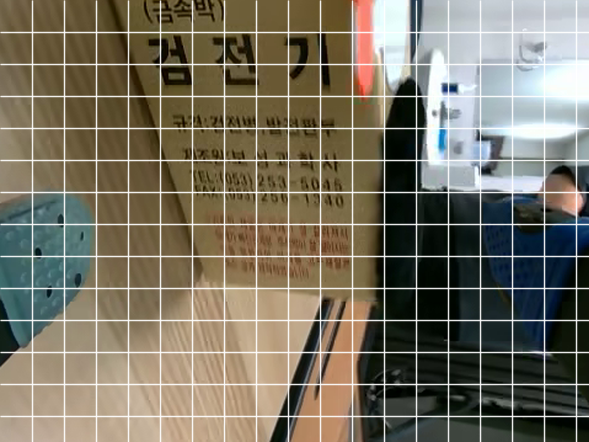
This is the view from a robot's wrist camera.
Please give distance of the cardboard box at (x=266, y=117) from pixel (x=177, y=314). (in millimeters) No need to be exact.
Around 117 mm.
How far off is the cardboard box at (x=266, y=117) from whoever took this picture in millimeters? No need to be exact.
190 mm from the camera.
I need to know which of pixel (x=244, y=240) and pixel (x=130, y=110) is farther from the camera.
Pixel (x=244, y=240) is further away.
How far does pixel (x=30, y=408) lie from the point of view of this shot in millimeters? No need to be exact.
Close to 171 mm.
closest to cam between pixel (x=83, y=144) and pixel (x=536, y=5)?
The closer one is pixel (x=83, y=144).
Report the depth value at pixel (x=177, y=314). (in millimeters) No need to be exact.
Around 251 mm.
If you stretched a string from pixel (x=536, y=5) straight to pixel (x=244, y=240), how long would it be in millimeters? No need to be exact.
About 2479 mm apart.
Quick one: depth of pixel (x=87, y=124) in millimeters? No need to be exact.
I'd estimate 182 mm.
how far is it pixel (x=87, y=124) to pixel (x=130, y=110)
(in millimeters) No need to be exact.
It's about 25 mm.
